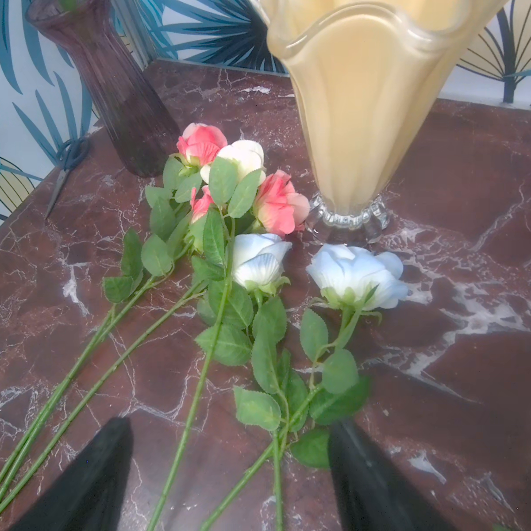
Prompt: Looking at the image, how far left or right of the fingertips is the orange rose stem at <186, 299>? Answer in cm.
Response: left by 5cm

Prompt: What's the fingertip-to-target distance if the target is the white rose at <345, 270>? Answer in cm.
Response: 21cm

Prompt: how much to nudge the hand left or right for the marble
Answer in cm.
Response: right by 24cm

Prompt: What is the projected distance from the fingertips to the marble along the approach direction? Answer in cm.
Response: 13cm

